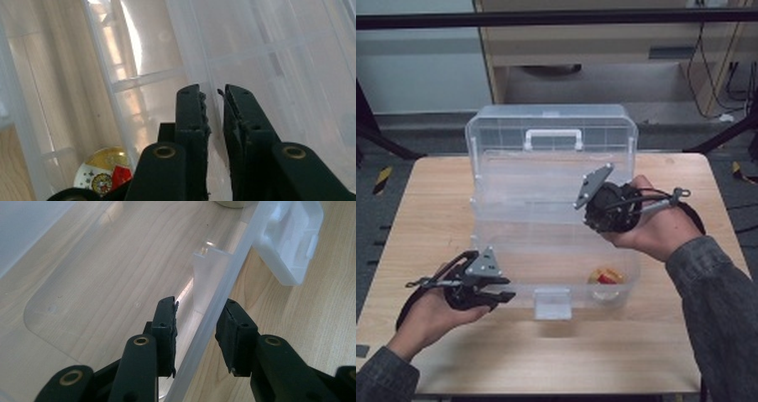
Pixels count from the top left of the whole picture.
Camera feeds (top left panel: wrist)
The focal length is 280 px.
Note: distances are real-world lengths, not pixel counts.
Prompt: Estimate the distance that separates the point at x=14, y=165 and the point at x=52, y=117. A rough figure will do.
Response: About 5 cm apart.

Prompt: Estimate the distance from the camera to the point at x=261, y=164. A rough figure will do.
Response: 8 cm from the camera.

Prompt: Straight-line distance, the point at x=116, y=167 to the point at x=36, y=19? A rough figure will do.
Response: Straight line: 17 cm.

